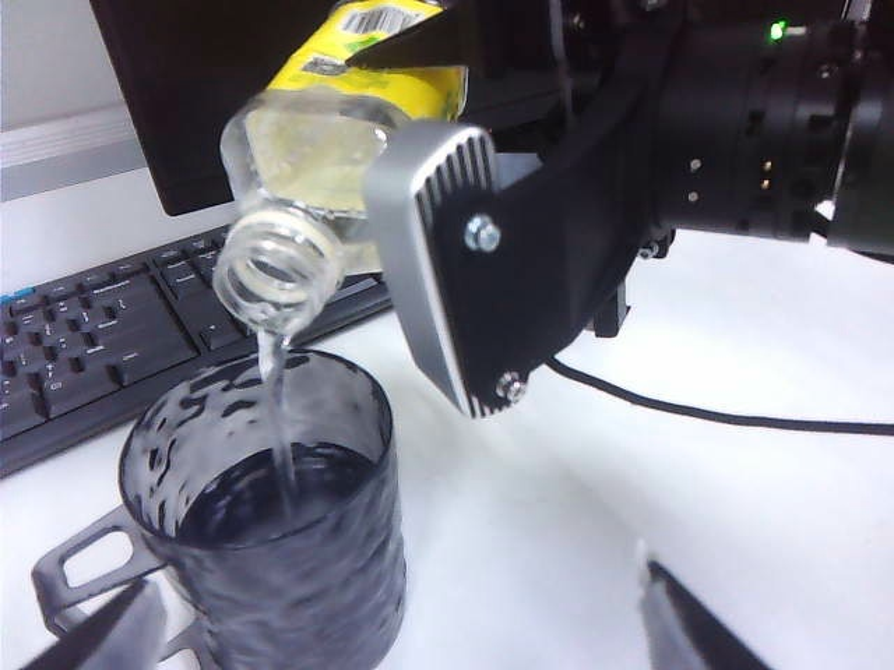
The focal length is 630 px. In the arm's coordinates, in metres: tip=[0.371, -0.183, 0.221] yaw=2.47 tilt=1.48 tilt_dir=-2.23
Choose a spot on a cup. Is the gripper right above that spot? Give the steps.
Cup: at (280, 559)
Spot straight below the gripper: below the picture
Offset right in the picture ≈ -0.039 m
Offset up in the picture ≈ 0.044 m
Picture right, in the arm's axes = (cos(yaw), sin(yaw)) = (cos(2.47), sin(2.47)) = (-0.783, 0.622)
Picture up, in the arm's axes = (-sin(yaw), cos(yaw)) = (-0.622, -0.783)
Move = offset right × picture right + offset up × picture up = -0.039 × (-0.783, 0.622) + 0.044 × (-0.622, -0.783) = (0.003, -0.059) m
Goal = tip + move = (0.371, -0.183) + (0.003, -0.059) = (0.374, -0.242) m
Length of the move = √(0.003² + (-0.059)²) = 0.059 m
Lined up (within 0.02 m)? 0.059 ≥ 0.02, so no
